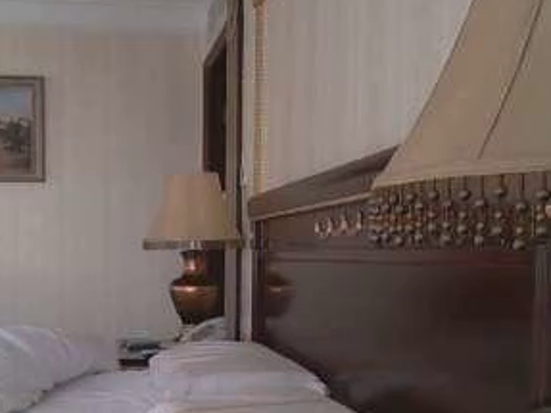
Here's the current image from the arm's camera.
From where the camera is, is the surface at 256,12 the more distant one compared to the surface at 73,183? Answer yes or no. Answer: no
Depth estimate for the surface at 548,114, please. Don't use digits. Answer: forty-four centimetres
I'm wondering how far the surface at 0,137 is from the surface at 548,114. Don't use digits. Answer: four hundred eighteen centimetres
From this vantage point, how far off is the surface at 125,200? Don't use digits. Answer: four hundred thirty-eight centimetres
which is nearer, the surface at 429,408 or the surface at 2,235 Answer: the surface at 429,408
